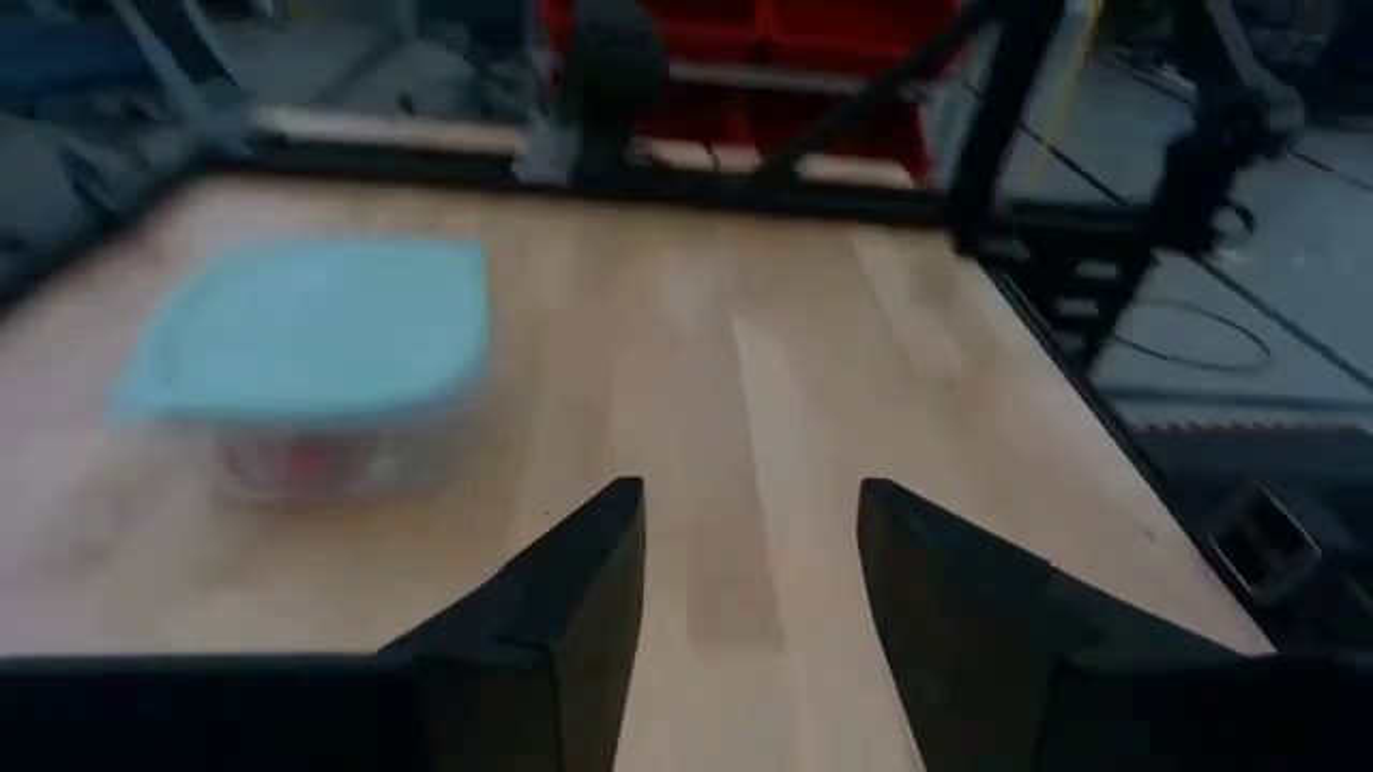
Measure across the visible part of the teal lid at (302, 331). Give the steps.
Real size ≈ 16.1 cm
Opposite edges: (146, 331), (488, 331)
Size in the image = 488 - 146 = 342 px
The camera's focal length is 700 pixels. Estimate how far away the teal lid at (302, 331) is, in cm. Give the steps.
Distance = focal length * real size / size in the image = 700 * 16.1 / 342 = 33.0 cm
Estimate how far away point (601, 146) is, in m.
0.657
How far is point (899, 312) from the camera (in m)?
0.562
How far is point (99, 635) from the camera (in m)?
0.279
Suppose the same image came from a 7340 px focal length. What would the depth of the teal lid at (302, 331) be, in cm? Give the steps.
Distance = focal length * real size / size in the image = 7340 * 16.1 / 342 = 345.5 cm
